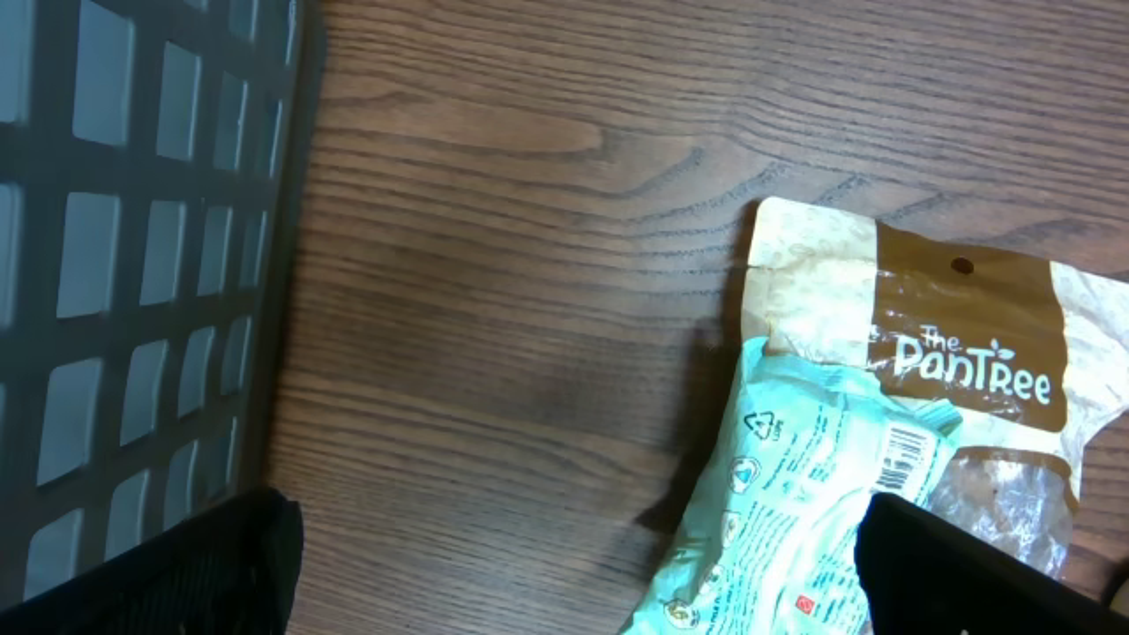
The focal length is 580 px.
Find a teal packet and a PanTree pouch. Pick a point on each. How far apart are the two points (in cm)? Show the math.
Teal packet: pixel (821, 443), depth ~ 18.0 cm
PanTree pouch: pixel (981, 327), depth ~ 19.5 cm
Difference across the image ~ 7.3 cm
Depth difference = 19.5 - 18.0 = 1.5 cm
Total distance = sqrt(difference across the image**2 + depth difference**2) = sqrt(7.3**2 + 1.5**2) = 7.5 cm
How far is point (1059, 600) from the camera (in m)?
0.063
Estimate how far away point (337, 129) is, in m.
0.232
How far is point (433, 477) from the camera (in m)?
0.246
